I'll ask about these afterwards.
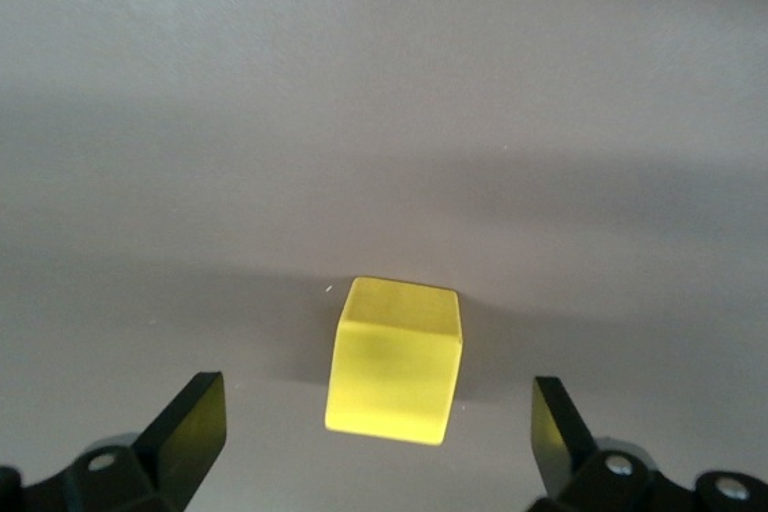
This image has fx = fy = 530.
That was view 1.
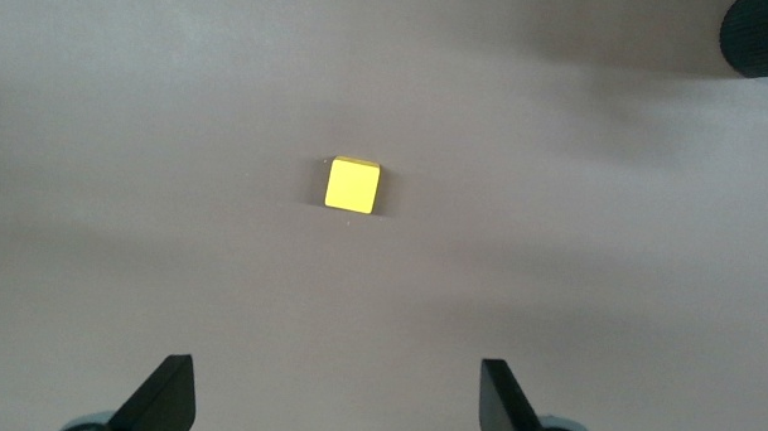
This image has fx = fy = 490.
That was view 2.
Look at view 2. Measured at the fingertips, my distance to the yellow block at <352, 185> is 35.1 centimetres.
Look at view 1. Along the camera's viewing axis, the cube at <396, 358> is 20.6 centimetres out.
